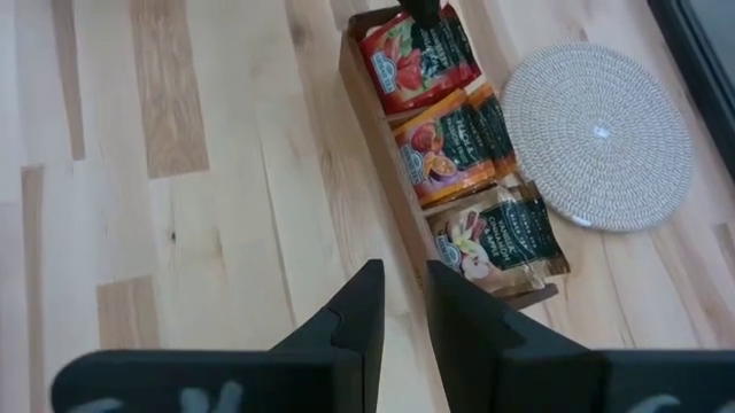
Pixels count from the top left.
The fingertips will meet the red strawberry tea sachet @ 419,59 after a gripper-frame move of 27 millimetres to the right, 63 millimetres up and 209 millimetres forward.
